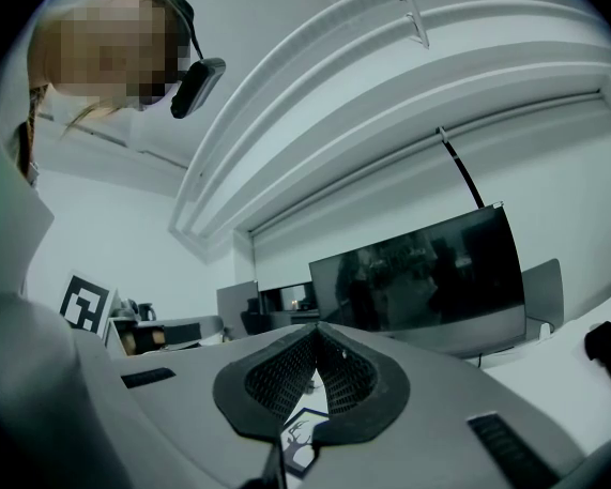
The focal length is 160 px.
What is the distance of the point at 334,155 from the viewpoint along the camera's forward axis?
826mm

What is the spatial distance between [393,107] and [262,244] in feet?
4.653

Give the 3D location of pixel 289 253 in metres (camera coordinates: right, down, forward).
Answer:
(-0.126, 0.067, 1.253)

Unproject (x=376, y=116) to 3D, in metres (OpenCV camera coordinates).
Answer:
(0.383, -0.721, 0.711)

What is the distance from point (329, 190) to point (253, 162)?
66.5cm

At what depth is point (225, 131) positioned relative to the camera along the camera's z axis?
0.755 m

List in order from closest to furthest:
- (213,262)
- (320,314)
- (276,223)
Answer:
(320,314) < (276,223) < (213,262)

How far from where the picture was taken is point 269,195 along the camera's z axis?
3.838 feet

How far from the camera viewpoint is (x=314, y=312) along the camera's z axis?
1.120 m

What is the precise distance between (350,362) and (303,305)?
1228 mm

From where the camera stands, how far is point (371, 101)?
2.126 ft

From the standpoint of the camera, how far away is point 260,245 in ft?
4.952

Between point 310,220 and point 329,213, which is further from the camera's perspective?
point 310,220

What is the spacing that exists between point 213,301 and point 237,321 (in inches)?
39.51

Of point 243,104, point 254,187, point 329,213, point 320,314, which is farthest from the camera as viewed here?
point 254,187

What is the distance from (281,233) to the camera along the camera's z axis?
133.2 cm

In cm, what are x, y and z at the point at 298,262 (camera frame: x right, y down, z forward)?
(-5.6, 13.5, 118.4)

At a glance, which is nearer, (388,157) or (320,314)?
(320,314)

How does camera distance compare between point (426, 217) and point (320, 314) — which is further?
point (426, 217)

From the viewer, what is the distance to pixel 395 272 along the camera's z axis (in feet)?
1.286

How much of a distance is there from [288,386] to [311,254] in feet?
3.415

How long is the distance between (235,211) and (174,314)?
133.2 centimetres

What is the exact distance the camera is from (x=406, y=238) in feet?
1.249
